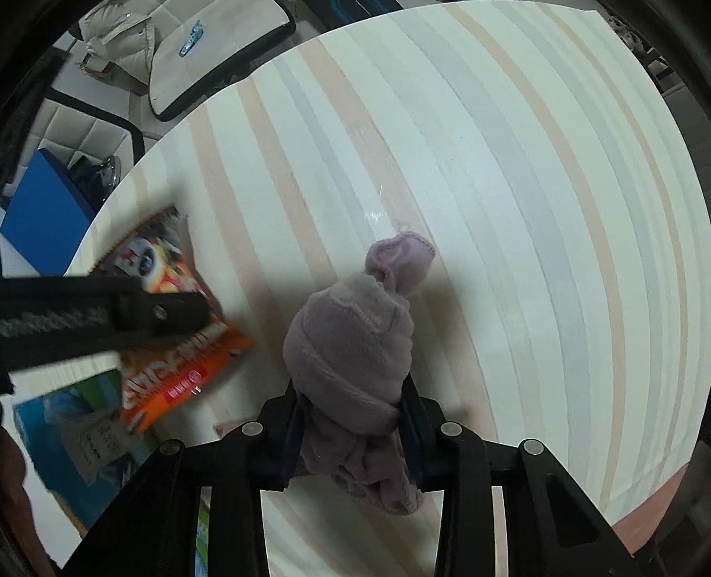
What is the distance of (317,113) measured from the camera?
0.368ft

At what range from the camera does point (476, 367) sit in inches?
4.39

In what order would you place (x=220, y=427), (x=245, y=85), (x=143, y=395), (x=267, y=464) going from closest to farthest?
(x=267, y=464), (x=143, y=395), (x=245, y=85), (x=220, y=427)

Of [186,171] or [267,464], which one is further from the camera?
[186,171]

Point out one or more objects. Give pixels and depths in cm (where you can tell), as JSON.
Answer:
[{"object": "rolled mauve cloth", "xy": [353, 341], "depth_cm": 8.7}, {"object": "small brown card", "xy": [227, 427]}]

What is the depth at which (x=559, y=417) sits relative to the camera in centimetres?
10.5

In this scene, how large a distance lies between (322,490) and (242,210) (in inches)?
6.39

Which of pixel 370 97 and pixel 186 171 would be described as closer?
pixel 370 97

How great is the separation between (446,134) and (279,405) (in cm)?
12.5

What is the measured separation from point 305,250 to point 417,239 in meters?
0.05

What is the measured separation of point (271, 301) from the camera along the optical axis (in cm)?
12.6

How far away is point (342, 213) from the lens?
11.6 centimetres

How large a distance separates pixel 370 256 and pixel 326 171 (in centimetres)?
4.4

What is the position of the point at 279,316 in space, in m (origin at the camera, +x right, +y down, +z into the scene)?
(-0.035, 0.013, 0.126)

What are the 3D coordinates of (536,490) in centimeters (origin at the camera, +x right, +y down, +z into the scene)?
(4.3, 4.7, 4.2)

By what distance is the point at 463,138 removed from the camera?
102 mm

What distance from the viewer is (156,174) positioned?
0.13 m

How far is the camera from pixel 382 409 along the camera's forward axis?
86 mm
